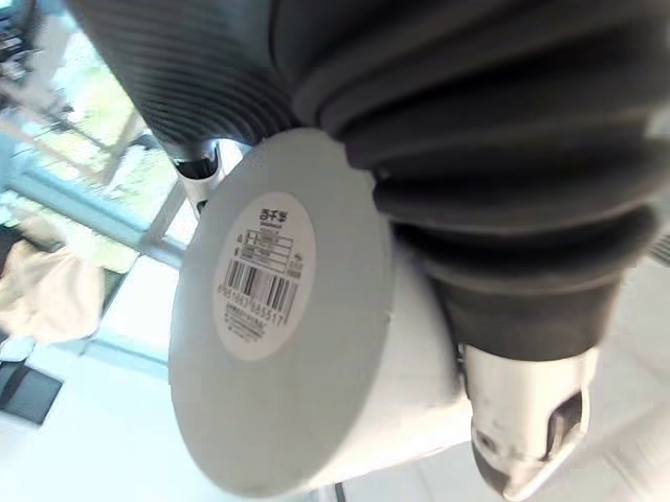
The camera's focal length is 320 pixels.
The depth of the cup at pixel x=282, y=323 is 0.07 meters.
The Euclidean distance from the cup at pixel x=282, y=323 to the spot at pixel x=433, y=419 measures 0.04 meters.
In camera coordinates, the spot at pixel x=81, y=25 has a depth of 0.06 meters.
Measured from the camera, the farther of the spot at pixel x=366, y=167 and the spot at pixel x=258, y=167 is the spot at pixel x=258, y=167.
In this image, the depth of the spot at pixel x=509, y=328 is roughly 0.06 meters.
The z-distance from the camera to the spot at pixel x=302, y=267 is 0.07 meters.
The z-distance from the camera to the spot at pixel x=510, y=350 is 0.06 meters.
